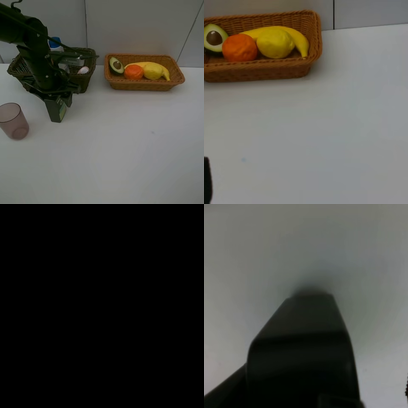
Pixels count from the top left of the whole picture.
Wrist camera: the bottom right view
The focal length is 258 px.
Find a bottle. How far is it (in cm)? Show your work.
Position in the image: (303, 349)
Endpoints: (247, 358), (351, 345)
Span in the image = sqrt((351 - 247)^2 + (358 - 345)^2) = 105 px
Real span: about 3.4 cm
Depth = focal length * real span / span in the image = 258 * 3.4 / 105 = 8.4 cm
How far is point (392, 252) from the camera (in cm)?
16.3
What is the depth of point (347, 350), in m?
0.084
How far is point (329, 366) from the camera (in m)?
0.082
